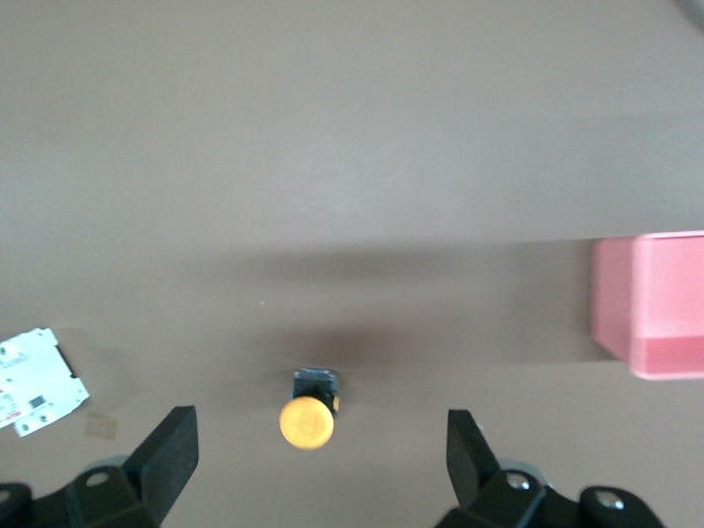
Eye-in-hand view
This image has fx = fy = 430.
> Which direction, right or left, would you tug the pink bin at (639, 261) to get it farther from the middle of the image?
right
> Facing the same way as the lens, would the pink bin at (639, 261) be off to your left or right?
right
